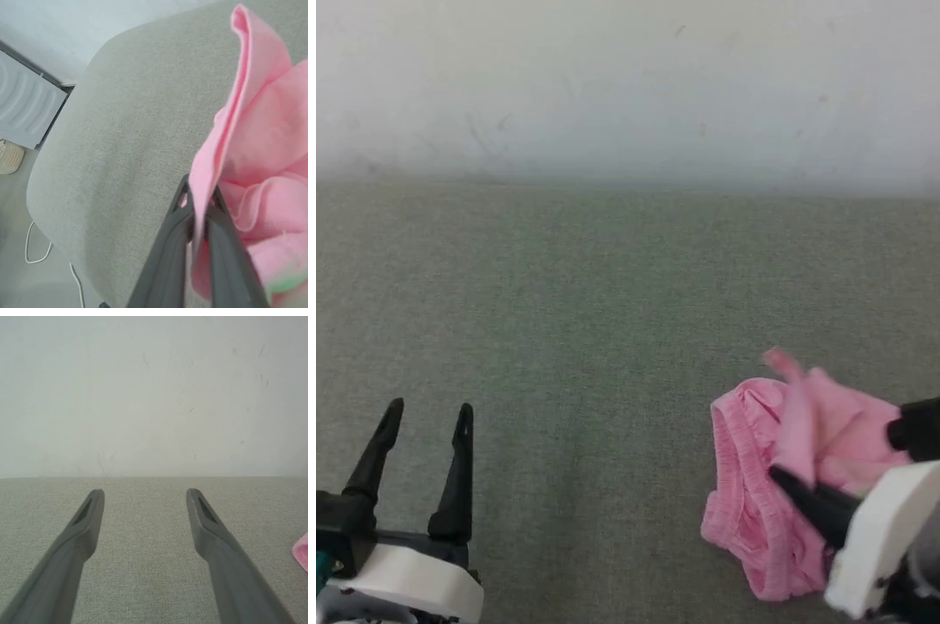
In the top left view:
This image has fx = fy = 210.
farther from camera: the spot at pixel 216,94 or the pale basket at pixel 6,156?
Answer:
pale basket at pixel 6,156
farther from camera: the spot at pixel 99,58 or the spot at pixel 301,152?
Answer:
spot at pixel 99,58
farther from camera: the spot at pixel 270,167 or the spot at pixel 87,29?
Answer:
spot at pixel 87,29
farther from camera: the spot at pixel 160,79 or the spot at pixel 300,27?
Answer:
spot at pixel 160,79
